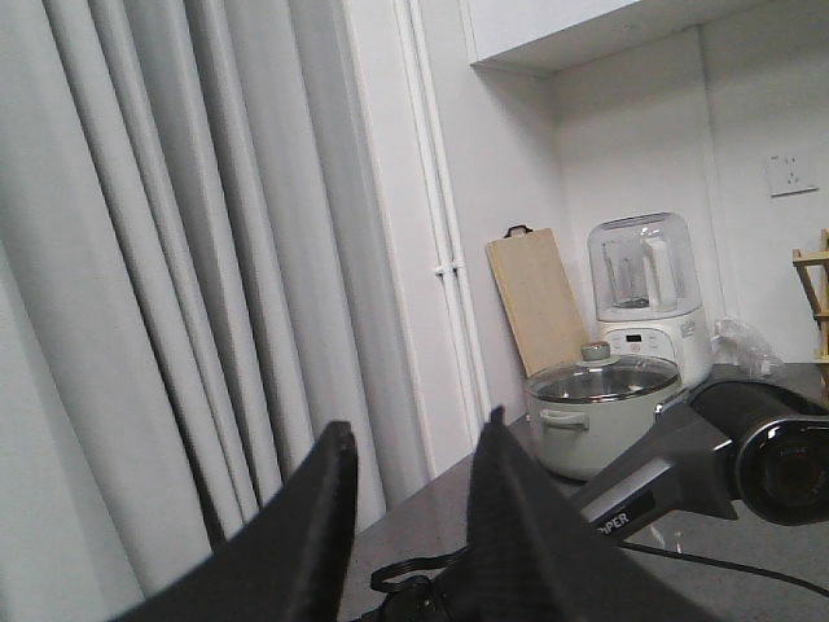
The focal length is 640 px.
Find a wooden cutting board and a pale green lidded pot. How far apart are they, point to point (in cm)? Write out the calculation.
Wooden cutting board: pixel (542, 299), depth ~ 141.5 cm
Pale green lidded pot: pixel (604, 412), depth ~ 93.7 cm
Gap across the image ~ 15.4 cm
Depth gap = 141.5 - 93.7 = 47.8 cm
Straight-line distance = sqrt(gap across the image**2 + depth gap**2) = sqrt(15.4**2 + 47.8**2) = 50.2 cm
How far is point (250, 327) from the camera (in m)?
0.866
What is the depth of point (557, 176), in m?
1.622
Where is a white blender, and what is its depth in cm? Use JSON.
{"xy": [643, 299], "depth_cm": 139.1}
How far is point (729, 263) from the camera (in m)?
1.451
